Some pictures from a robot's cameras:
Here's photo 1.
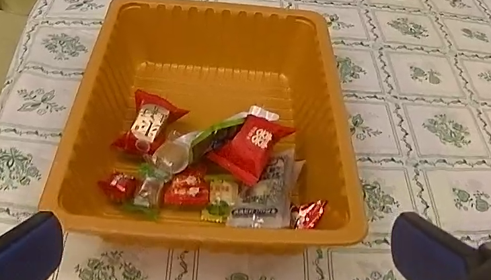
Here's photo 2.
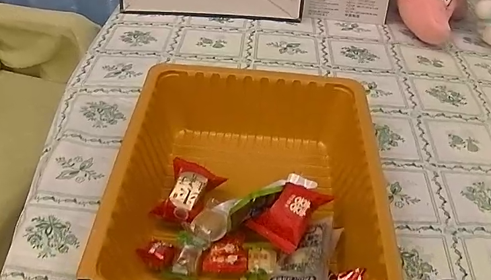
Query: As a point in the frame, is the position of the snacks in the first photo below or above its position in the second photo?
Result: above
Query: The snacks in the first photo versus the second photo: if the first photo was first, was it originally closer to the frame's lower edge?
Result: no
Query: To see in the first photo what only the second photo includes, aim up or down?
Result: up
